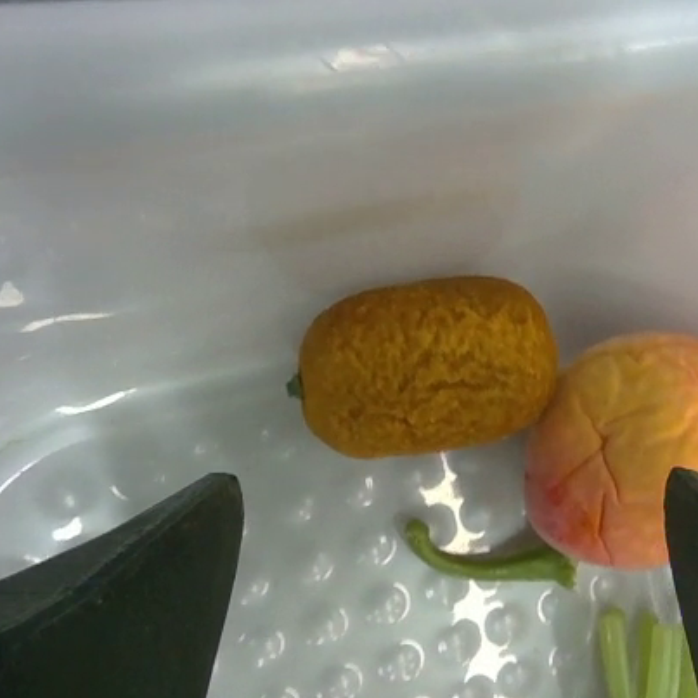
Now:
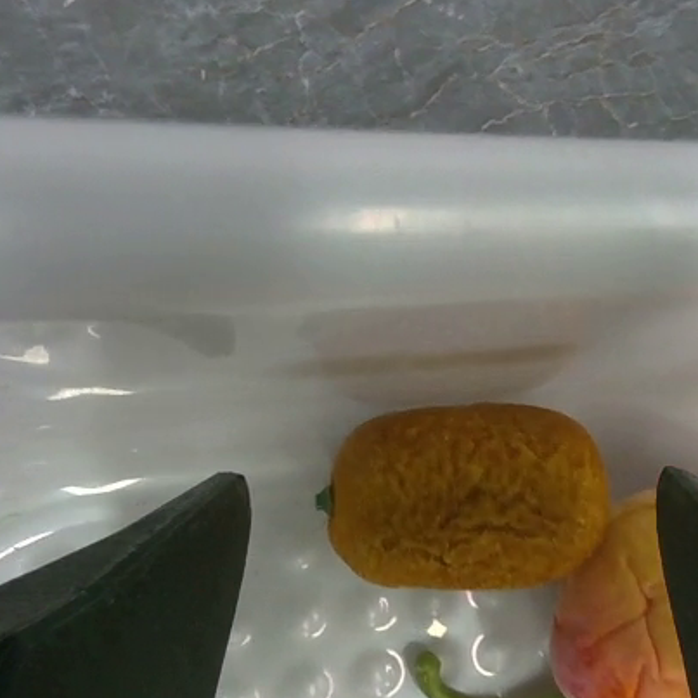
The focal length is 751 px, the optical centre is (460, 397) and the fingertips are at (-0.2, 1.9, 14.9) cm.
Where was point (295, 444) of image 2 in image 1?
[263, 343]
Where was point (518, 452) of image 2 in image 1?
[463, 315]
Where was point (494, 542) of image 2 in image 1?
[451, 399]
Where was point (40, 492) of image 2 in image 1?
[35, 417]
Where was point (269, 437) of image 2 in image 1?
[238, 338]
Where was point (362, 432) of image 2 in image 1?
[319, 320]
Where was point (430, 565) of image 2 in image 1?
[396, 428]
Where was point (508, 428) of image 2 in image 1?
[452, 295]
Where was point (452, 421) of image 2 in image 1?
[398, 295]
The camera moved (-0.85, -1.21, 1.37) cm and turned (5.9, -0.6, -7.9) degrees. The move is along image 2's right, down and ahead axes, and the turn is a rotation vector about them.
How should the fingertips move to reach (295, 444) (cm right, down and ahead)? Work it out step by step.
Same point in image 1: (263, 343)
Lens distortion: small
With the camera's turn undone = (263, 343) rotated by (-5.9, 0.6, 7.9) degrees = (276, 394)
Parallax in y = 394 - 444 = -50 px
Pixels from centre = 394 - 397 = -3 px
Depth = (focal length * move down - pixels from centre * move ahead) / parallax = (751 * (-1.21) - (-3) * 1.37) / (-50) = (-908.71 - (-4.11)) / (-50) = -904.6 / (-50) = 18.1 cm
Right of the camera = (x - centre x) * depth / focal length = (295 - 460) * 18.1 / 751 = -4.0 cm
Down from the camera = (y - centre y) * depth / focal length = (444 - 397) * 18.1 / 751 = 1.1 cm
Offset = (right, down, depth) - fingertips = (-4.0, 1.1, 18.1) - (-0.2, 1.9, 14.9) = (-3.8, -0.8, 3.2) cm
Between the fingers? no
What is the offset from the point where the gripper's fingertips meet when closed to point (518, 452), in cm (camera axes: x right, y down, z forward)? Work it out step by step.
Same point in image 1: (463, 315)
Lens distortion: small
With the camera's turn undone = (463, 315) rotated by (-5.9, 0.6, 7.9) degrees = (477, 394)
Parallax in y = 394 - 452 = -58 px
Pixels from centre = 394 - 397 = -3 px
Depth = (focal length * move down - pixels from centre * move ahead) / parallax = (751 * (-1.21) - (-3) * 1.37) / (-58) = (-908.71 - (-4.11)) / (-58) = -904.6 / (-58) = 15.6 cm
Right of the camera = (x - centre x) * depth / focal length = (518 - 460) * 15.6 / 751 = 1.2 cm
Down from the camera = (y - centre y) * depth / focal length = (452 - 397) * 15.6 / 751 = 1.1 cm
Offset = (right, down, depth) - fingertips = (1.2, 1.1, 15.6) - (-0.2, 1.9, 14.9) = (1.4, -0.8, 0.7) cm
Between the fingers? maybe
